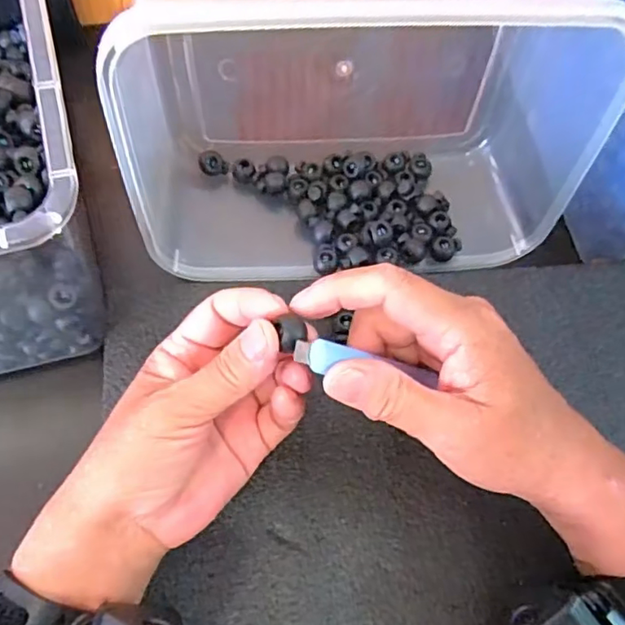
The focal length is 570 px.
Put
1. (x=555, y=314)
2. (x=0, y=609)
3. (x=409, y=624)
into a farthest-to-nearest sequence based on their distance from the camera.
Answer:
1. (x=555, y=314)
2. (x=409, y=624)
3. (x=0, y=609)

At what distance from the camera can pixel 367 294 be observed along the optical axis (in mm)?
229

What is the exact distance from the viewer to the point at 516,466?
0.735 feet

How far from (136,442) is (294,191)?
0.216 metres

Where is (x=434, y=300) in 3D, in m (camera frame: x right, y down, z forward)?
(0.048, -0.004, 0.228)

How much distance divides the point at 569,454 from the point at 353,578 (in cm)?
12.6

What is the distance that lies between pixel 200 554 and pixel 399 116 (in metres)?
0.292

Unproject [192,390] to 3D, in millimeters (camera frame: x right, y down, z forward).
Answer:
(-50, 33, 233)

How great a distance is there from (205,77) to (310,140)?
77mm

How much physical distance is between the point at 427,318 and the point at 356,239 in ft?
0.474

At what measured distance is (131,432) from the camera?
22.7 cm

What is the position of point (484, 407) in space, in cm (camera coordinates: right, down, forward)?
(6.8, 3.8, 22.3)

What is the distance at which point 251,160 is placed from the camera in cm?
39.4

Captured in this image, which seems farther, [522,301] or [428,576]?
[522,301]

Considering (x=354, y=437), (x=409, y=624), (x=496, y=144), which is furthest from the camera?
(x=496, y=144)

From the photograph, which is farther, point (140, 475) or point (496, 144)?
point (496, 144)

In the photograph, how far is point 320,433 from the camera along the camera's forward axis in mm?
312

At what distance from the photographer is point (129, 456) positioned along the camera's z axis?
226 mm

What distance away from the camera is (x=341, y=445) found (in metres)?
0.309

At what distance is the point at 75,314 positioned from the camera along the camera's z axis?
29.3cm

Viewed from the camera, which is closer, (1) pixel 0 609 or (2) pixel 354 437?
(1) pixel 0 609

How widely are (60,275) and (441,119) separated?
0.839 ft

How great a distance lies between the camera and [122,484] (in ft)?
0.741
